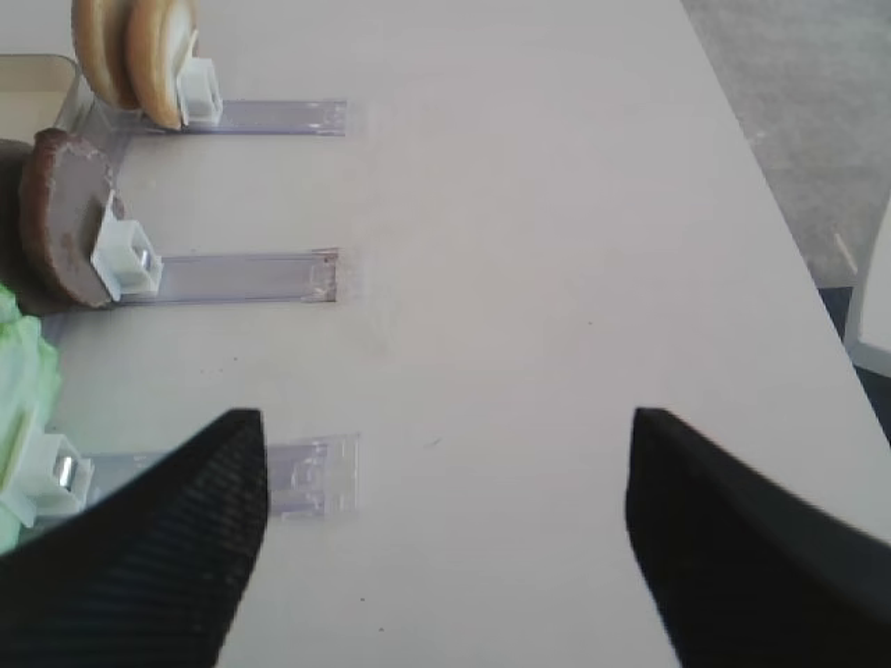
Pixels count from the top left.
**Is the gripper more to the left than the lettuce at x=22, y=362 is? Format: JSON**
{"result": false}

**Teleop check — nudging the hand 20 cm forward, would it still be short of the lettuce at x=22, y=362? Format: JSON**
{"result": false}

